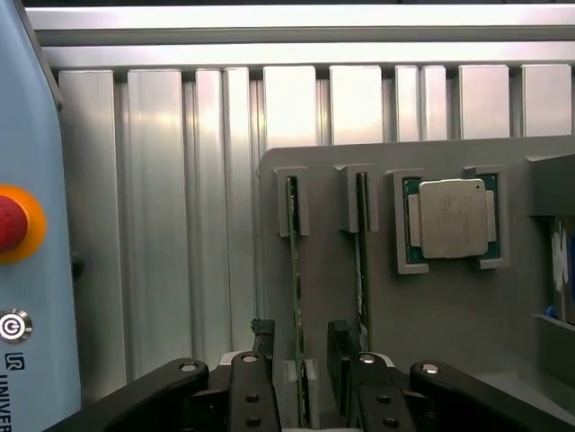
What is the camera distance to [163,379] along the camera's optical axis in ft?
0.311

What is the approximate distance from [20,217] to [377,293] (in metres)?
0.186

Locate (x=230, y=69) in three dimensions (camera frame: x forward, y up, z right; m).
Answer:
(0.209, 0.089, -0.033)

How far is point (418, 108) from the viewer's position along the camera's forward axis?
0.704 ft

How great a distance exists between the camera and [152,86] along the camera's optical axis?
20.7 centimetres

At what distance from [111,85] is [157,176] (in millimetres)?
59

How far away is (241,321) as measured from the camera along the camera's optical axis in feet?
0.696

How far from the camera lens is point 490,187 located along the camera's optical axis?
19.8 centimetres

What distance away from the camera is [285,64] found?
0.690 feet

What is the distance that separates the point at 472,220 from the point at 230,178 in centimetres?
13.9

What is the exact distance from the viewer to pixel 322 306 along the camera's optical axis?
0.674ft

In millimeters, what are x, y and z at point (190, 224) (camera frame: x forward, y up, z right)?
(211, -3, -58)

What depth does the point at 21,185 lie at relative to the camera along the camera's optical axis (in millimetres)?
166

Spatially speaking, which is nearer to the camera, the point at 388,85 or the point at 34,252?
the point at 34,252

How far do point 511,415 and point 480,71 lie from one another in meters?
0.203

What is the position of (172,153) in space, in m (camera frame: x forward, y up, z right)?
(0.208, 0.039, -0.067)

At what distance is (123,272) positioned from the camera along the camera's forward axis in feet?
0.686

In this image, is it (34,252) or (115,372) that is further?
(115,372)

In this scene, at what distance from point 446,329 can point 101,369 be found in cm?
20.7

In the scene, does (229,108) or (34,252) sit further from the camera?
(229,108)

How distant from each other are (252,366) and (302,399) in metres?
0.098
